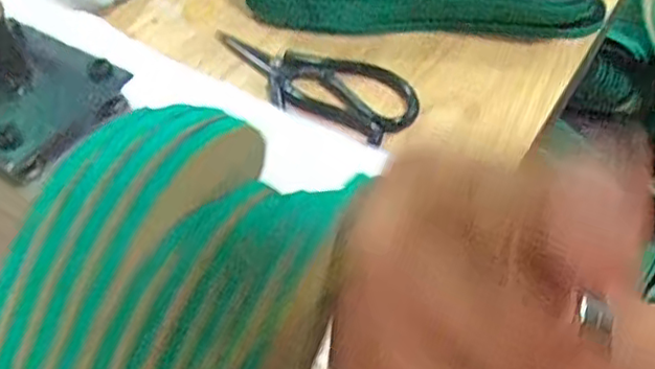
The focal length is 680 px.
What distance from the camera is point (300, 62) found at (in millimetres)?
525

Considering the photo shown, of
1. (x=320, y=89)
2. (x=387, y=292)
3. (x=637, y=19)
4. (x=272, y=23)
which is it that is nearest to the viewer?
(x=387, y=292)

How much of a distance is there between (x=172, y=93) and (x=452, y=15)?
0.229 m

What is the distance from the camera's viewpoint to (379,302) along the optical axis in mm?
161

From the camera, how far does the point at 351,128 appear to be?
478 millimetres

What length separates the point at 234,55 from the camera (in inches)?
21.63

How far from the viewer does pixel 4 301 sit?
0.431ft

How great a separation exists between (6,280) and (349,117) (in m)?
0.371

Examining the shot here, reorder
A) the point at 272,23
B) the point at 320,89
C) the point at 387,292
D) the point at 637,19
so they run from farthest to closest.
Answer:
1. the point at 637,19
2. the point at 272,23
3. the point at 320,89
4. the point at 387,292

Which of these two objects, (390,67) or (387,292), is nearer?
(387,292)

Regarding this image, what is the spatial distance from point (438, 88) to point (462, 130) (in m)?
0.039

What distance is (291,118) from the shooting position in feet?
1.603

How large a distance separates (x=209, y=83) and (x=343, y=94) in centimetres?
10.2

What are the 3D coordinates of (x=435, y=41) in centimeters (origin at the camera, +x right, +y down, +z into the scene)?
(8.5, -11.3, 53.9)

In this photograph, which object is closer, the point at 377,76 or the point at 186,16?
the point at 377,76

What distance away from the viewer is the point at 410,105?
1.636ft

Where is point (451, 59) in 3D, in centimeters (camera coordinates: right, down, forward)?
(9.4, -9.5, 51.7)

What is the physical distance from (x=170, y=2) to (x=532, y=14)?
31.1 centimetres

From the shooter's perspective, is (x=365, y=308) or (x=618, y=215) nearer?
(x=365, y=308)

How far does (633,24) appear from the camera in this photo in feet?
2.791

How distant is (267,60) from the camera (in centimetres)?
53.7

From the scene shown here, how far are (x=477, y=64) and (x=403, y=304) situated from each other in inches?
15.24

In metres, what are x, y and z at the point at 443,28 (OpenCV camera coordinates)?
(0.094, -0.126, 0.553)
